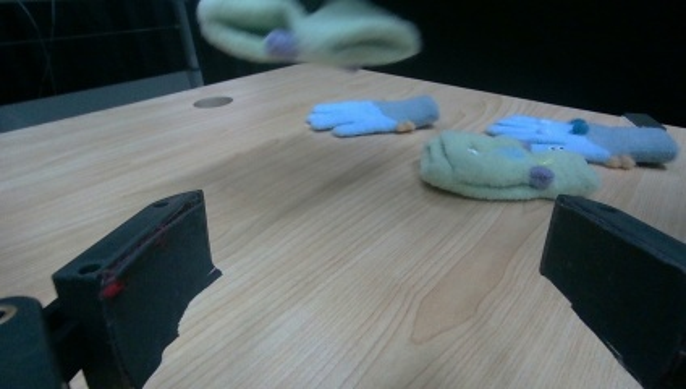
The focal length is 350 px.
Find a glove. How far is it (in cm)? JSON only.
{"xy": [353, 117], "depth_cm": 35.8}
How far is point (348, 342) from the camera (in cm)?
14.9
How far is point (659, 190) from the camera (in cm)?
25.0
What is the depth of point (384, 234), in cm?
21.1
